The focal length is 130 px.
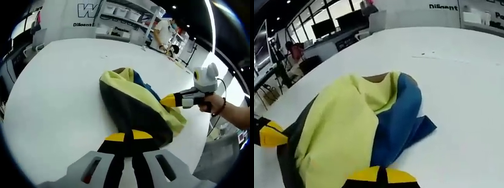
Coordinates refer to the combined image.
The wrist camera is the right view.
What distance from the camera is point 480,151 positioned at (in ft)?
0.342

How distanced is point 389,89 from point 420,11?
95.1cm

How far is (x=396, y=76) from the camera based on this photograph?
195 mm

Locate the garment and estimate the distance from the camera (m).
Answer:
(354, 121), 0.149 m

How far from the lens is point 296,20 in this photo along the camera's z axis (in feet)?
13.733

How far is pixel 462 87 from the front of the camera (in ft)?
0.660

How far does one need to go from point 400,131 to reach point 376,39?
688 millimetres

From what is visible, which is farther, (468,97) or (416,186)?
(468,97)

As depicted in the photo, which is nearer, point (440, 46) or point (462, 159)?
point (462, 159)

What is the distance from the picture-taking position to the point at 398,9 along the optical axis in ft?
6.625

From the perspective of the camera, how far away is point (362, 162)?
0.113 metres

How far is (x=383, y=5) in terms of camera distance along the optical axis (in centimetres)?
201.4

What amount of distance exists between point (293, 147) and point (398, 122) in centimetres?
13.5

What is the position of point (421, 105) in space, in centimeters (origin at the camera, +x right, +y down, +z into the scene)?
(6.7, 1.7, 19.2)

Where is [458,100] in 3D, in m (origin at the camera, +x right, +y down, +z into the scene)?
(0.128, 0.007, 0.179)

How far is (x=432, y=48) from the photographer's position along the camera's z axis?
1.281ft

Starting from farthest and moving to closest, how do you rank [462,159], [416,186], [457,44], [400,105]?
[457,44] → [400,105] → [462,159] → [416,186]

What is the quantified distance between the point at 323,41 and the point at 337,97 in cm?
222.1
